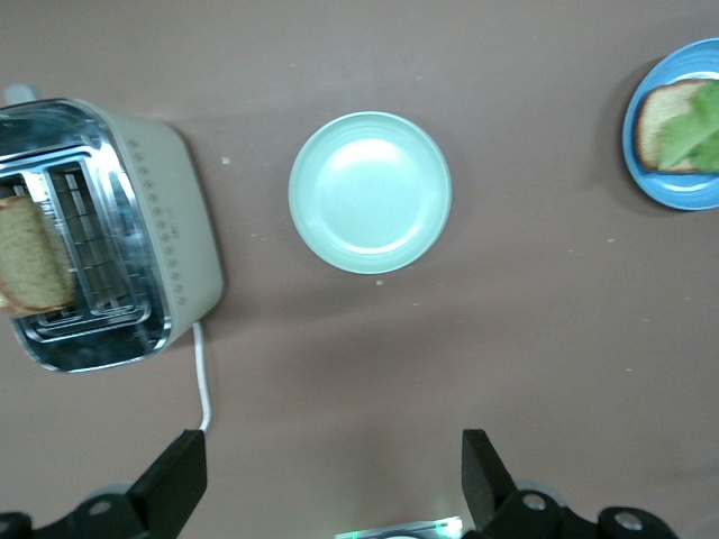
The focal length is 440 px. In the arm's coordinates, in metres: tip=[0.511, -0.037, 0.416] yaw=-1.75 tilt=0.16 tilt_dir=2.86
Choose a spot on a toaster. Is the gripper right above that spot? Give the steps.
Toaster: at (170, 224)
Spot straight below the gripper: (360, 244)
Offset right in the image ≈ -0.191 m
Offset up in the image ≈ 0.047 m
Image right, in the arm's axes = (cos(yaw), sin(yaw)) = (cos(-1.75), sin(-1.75)) = (-0.178, -0.984)
Image up, in the arm's axes = (-sin(yaw), cos(yaw)) = (0.984, -0.178)
Move = offset right * image right + offset up * image up = -0.191 * (-0.178, -0.984) + 0.047 * (0.984, -0.178) = (0.080, 0.180) m
Goal = tip + move = (0.511, -0.037) + (0.080, 0.180) = (0.591, 0.143) m
Length of the move = sqrt(0.080^2 + 0.180^2) = 0.197 m
Lined up (within 0.02 m)? 0.197 >= 0.02, so no
